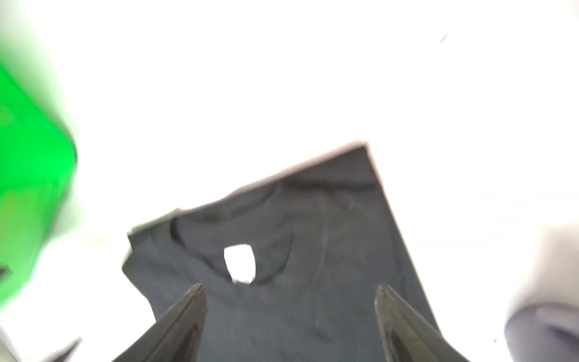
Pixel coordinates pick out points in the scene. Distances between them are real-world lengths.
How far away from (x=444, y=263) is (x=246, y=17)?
239mm

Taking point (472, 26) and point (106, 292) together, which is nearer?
point (472, 26)

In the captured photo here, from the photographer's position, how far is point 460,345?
0.171m

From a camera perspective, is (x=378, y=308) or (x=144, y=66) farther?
(x=144, y=66)

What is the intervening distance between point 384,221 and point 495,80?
4.42 inches

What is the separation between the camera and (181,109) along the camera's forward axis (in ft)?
0.619

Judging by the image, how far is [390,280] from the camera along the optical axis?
0.171m

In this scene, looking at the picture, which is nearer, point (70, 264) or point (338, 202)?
point (338, 202)

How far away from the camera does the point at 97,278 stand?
27.2 cm

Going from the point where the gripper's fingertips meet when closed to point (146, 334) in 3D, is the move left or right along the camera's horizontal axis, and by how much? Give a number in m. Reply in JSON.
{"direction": "left", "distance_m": 0.047}

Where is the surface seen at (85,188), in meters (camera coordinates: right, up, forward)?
(-0.243, -0.011, 0.240)

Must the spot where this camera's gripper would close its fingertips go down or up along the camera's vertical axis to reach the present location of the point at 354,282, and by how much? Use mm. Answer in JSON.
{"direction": "down", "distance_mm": 34}

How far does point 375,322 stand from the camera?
0.184 metres

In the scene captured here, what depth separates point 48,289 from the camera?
0.307 meters

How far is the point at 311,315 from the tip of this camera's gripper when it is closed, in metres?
0.129

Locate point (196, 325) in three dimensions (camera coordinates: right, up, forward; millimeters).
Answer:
(-39, -58, 86)

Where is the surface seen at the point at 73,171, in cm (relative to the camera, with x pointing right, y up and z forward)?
(-25.1, 0.8, 23.6)

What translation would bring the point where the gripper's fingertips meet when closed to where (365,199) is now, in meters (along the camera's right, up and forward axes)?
(0.061, 0.036, 0.069)

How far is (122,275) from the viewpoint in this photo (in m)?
0.258

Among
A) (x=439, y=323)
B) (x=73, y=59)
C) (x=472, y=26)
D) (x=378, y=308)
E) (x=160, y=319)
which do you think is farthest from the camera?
(x=73, y=59)

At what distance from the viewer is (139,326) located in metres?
0.272

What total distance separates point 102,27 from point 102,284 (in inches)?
11.28

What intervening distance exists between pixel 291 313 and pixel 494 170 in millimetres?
202

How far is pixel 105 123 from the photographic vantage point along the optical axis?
0.695ft

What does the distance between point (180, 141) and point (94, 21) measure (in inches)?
5.11

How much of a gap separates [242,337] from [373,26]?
0.296 meters

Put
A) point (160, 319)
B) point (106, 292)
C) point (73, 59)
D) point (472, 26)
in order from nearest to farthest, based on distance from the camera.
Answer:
point (160, 319), point (472, 26), point (73, 59), point (106, 292)
